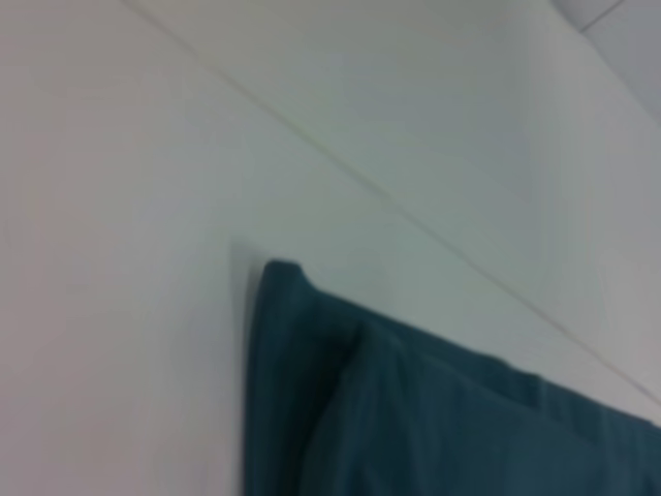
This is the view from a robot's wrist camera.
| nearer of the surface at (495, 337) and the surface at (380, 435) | the surface at (380, 435) |
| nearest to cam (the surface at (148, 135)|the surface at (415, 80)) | the surface at (148, 135) |
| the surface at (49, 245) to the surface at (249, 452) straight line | 9.5 centimetres |
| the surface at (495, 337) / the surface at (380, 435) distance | 13.6 centimetres |
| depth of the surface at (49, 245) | 20.1 centimetres |
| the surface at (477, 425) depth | 30.1 centimetres |
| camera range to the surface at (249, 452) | 21.7 centimetres |
